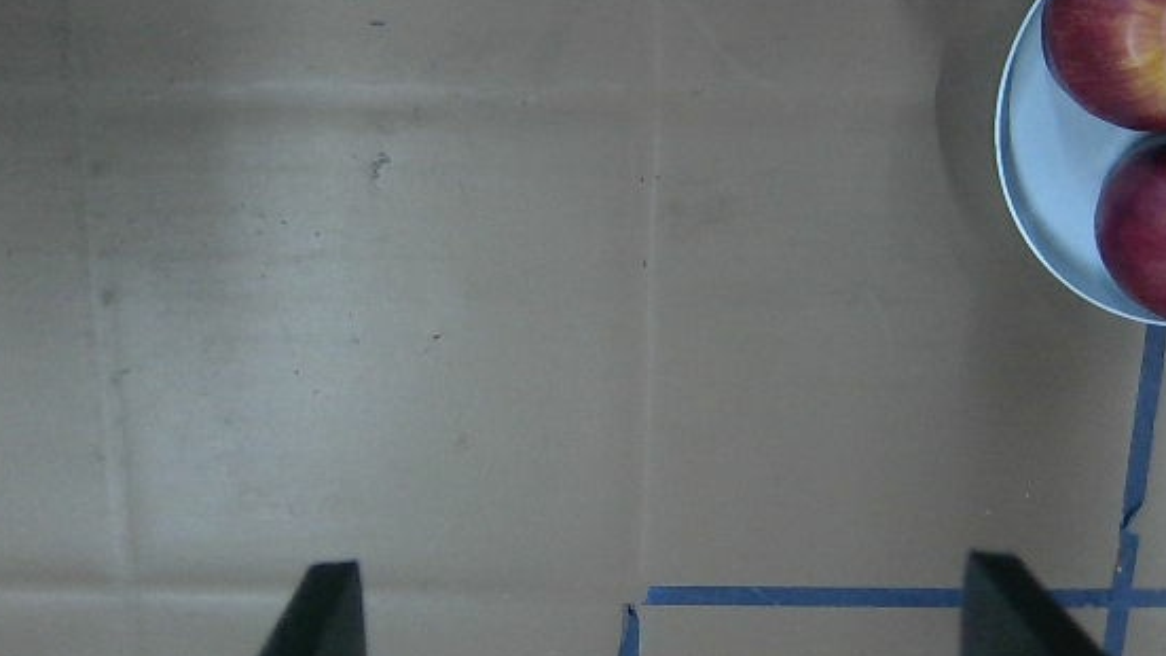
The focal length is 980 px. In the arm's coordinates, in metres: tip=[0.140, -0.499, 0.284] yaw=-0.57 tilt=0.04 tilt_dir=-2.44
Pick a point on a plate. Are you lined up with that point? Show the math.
Plate: pixel (1057, 151)
Going straight down, the gripper lands at: (621, 273)
Gap right in the image ≈ 0.185 m
Gap up in the image ≈ 0.054 m
Image right, in the arm's axes = (cos(yaw), sin(yaw)) = (cos(-0.57), sin(-0.57)) = (0.842, -0.540)
Image up, in the arm's axes = (-sin(yaw), cos(yaw)) = (0.540, 0.842)
Move = gap right × image right + gap up × image up = 0.185 × (0.842, -0.540) + 0.054 × (0.540, 0.842) = (0.185, -0.054) m
New position = tip + move = (0.140, -0.499) + (0.185, -0.054) = (0.325, -0.553) m
Distance to move = √(0.185² + (-0.054)²) = 0.193 m
Lined up (within 0.02 m)? 0.193 ≥ 0.02, so no
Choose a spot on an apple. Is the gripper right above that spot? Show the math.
Apple: pixel (1152, 15)
Going straight down, the gripper lands at: (621, 273)
Gap right in the image ≈ 0.188 m
Gap up in the image ≈ 0.105 m
Image right, in the arm's axes = (cos(yaw), sin(yaw)) = (cos(-0.57), sin(-0.57)) = (0.842, -0.540)
Image up, in the arm's axes = (-sin(yaw), cos(yaw)) = (0.540, 0.842)
Move = gap right × image right + gap up × image up = 0.188 × (0.842, -0.540) + 0.105 × (0.540, 0.842) = (0.215, -0.013) m
New position = tip + move = (0.140, -0.499) + (0.215, -0.013) = (0.355, -0.512) m
Distance to move = √(0.215² + (-0.013)²) = 0.215 m
Lined up (within 0.02 m)? 0.215 ≥ 0.02, so no
